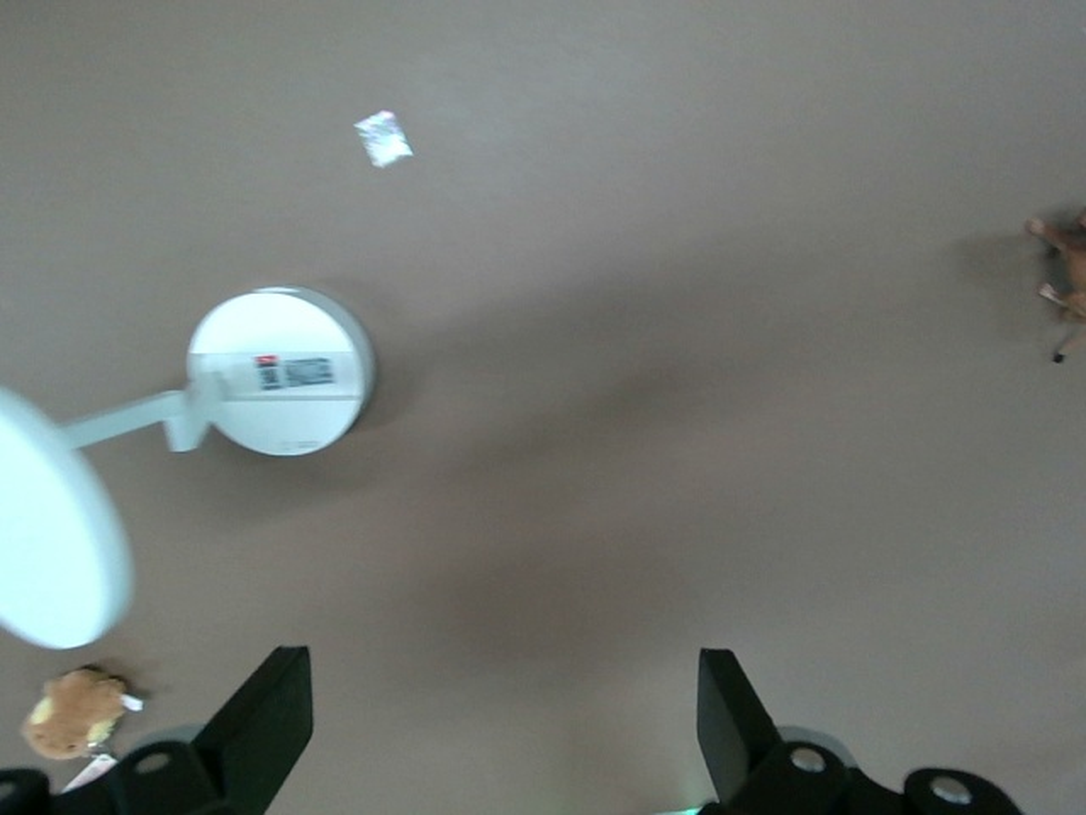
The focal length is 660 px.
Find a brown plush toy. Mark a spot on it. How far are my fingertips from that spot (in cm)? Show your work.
Where the fingertips would meet: at (507, 663), depth ≈ 16.4 cm
Brown plush toy: at (80, 708), depth ≈ 55.2 cm
Ahead = object depth - fingertip depth = 55.2 - 16.4 = 38.8 cm
Right of the fingertips ≈ -38.6 cm
Down from the fingertips ≈ 18.7 cm
Total distance = √(ahead² + right² + down²) = √(38.8² + (-38.6)² + 18.7²) = 57.8 cm
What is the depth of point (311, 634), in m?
0.563
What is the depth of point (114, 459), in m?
0.509
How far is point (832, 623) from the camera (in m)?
0.571
